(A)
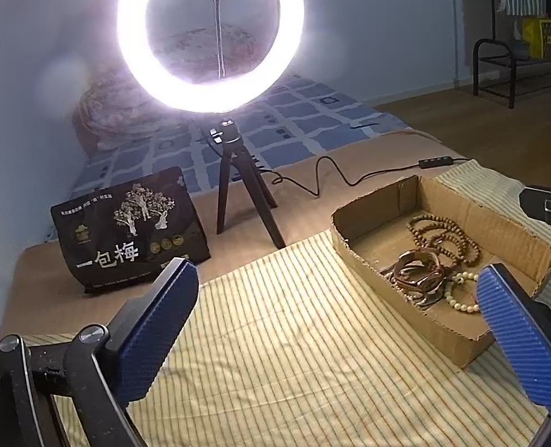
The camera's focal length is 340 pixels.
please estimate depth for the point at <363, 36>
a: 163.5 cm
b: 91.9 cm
a: 163.5 cm
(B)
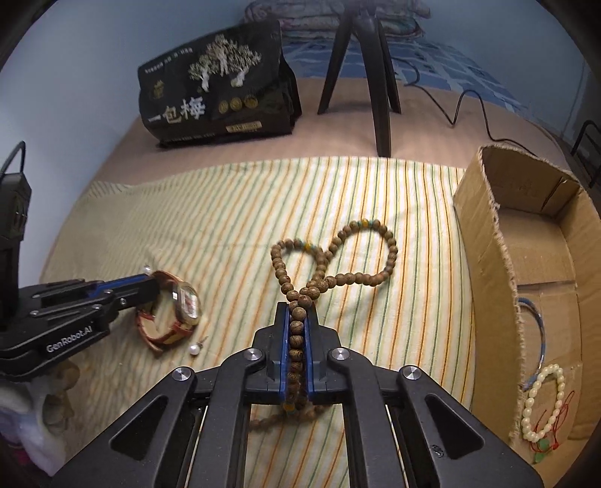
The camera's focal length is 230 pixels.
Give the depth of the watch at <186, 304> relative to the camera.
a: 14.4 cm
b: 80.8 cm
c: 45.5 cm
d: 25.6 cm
a: 14.4 cm
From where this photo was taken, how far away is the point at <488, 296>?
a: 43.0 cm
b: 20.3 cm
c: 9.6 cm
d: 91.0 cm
c: 9.6 cm
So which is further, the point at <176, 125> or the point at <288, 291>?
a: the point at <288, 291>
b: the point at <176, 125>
b: the point at <176, 125>
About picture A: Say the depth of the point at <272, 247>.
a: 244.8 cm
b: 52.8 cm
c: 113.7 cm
b: 52.8 cm
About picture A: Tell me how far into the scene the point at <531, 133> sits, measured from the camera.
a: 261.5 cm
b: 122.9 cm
b: 122.9 cm
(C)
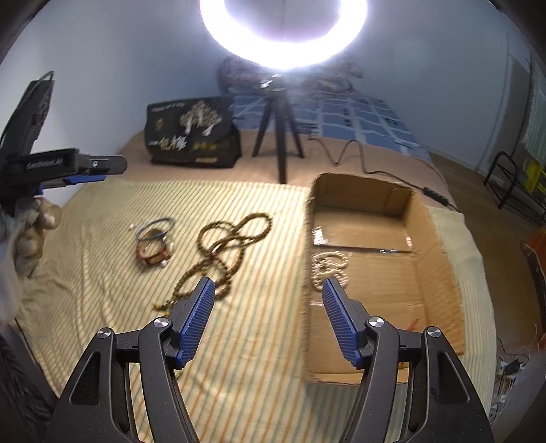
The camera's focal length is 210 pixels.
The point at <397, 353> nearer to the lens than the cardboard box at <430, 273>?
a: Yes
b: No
a: Yes
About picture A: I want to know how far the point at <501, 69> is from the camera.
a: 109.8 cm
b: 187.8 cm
b: 187.8 cm
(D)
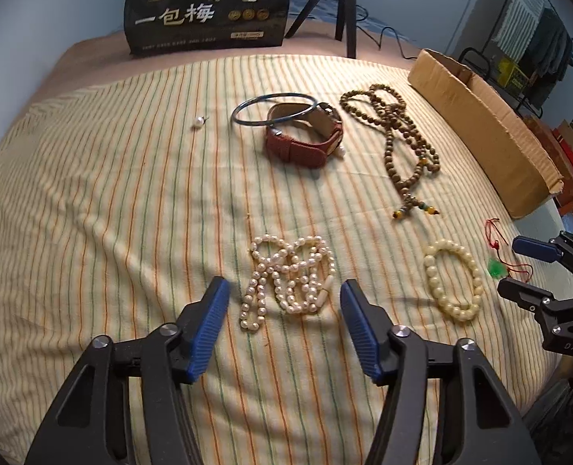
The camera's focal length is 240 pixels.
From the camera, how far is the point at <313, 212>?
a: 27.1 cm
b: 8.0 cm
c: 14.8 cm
c: 14.8 cm
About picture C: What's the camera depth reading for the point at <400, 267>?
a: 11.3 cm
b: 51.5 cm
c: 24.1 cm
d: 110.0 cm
c: 24.1 cm
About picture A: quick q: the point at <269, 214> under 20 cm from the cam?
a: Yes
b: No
b: No
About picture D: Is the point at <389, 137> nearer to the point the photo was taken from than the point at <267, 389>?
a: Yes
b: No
b: No
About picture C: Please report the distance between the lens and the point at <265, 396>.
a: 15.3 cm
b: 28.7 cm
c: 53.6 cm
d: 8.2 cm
a: 15.3 cm
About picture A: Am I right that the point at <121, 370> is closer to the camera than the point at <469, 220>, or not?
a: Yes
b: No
a: Yes
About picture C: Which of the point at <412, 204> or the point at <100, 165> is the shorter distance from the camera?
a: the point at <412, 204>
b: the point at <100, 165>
b: the point at <100, 165>
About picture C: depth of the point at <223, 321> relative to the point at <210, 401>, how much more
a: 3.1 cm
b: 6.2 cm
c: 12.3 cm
b: 6.2 cm
